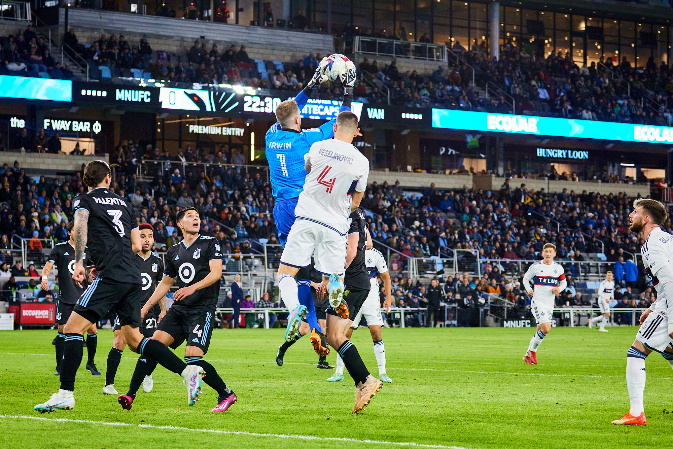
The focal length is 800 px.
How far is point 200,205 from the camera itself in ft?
114

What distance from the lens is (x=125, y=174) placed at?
35344 mm

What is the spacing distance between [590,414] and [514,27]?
176 feet

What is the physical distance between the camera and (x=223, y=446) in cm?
643

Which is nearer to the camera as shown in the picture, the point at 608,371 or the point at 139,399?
the point at 139,399

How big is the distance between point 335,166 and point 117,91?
31.9m

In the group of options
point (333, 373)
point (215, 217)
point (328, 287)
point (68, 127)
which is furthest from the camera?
point (68, 127)

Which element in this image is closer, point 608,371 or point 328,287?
point 328,287

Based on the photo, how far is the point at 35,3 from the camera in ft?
141

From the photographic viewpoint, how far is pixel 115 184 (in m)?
33.5

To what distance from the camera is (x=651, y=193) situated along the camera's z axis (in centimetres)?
5422

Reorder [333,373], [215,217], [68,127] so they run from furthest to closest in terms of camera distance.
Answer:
[68,127] → [215,217] → [333,373]

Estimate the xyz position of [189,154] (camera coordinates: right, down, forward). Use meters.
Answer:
(-7.40, -3.51, 40.62)

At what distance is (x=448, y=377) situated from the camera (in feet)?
41.4

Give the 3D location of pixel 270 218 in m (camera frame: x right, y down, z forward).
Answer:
(-2.94, -0.27, 35.53)

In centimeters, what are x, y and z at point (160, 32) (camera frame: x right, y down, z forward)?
(-973, -1058, 4441)

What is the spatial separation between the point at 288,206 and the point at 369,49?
135 ft

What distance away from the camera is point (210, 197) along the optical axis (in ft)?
115

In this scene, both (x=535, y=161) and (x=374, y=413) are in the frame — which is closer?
(x=374, y=413)

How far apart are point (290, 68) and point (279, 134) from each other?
36.3 m

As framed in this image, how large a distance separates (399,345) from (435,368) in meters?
6.73

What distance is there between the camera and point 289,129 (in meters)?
9.67

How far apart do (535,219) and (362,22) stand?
1904 cm
